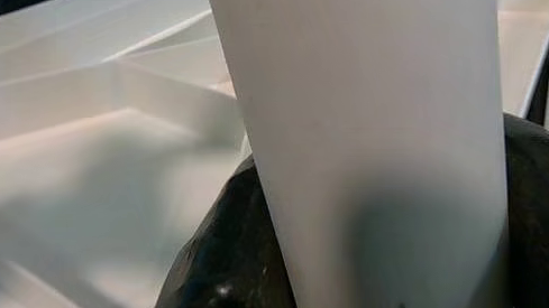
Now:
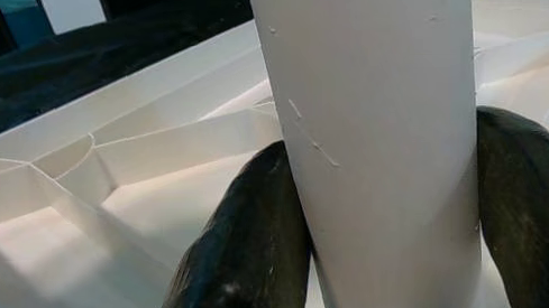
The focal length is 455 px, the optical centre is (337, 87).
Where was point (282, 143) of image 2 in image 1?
on the gripper
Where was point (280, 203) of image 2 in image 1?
on the gripper
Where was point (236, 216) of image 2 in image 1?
on the gripper
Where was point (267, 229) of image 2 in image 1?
on the gripper
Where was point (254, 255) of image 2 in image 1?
on the gripper
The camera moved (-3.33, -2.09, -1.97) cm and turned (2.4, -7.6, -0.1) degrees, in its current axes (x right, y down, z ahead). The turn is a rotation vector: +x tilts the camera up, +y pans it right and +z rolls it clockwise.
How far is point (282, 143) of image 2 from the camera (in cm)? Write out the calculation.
Match in image 1: it moves with the camera, so can't triangulate
Depth ~ 8.7 cm
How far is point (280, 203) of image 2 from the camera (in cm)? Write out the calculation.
Match in image 1: it moves with the camera, so can't triangulate
Depth ~ 7.4 cm
